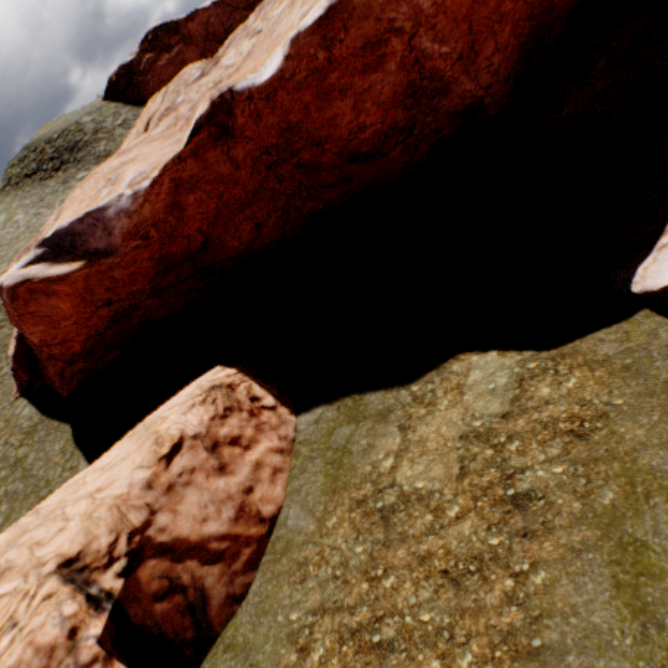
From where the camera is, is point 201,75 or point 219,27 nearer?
point 201,75

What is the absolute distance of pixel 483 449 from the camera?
37.1 feet

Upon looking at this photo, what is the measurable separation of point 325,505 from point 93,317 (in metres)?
13.6

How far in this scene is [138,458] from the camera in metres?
12.7

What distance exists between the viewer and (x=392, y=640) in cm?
910

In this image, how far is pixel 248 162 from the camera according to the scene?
59.1 ft

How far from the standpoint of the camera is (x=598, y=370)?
11.6m

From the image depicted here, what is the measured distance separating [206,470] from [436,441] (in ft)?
20.8

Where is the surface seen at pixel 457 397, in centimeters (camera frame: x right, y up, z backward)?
(328, -177, -1267)

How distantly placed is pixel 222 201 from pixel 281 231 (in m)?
3.13

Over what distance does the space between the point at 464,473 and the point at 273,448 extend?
18.2 ft

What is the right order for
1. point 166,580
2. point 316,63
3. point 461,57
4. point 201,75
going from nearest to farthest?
point 166,580
point 316,63
point 461,57
point 201,75

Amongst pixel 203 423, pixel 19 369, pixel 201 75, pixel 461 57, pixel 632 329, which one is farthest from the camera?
pixel 201 75

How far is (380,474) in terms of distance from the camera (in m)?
12.0

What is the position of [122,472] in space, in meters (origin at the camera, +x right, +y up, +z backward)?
(-5.90, -3.89, -12.47)

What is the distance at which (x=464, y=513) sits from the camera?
34.2ft

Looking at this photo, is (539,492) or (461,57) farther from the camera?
(461,57)

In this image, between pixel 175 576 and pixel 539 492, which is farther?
pixel 175 576

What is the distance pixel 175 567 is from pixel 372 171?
16288 millimetres

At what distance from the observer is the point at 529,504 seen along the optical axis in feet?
32.9

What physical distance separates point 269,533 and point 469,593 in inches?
209

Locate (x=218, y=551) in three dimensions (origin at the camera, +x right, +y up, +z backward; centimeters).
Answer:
(-300, -563, -1143)

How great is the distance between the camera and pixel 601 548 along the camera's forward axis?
29.3 ft
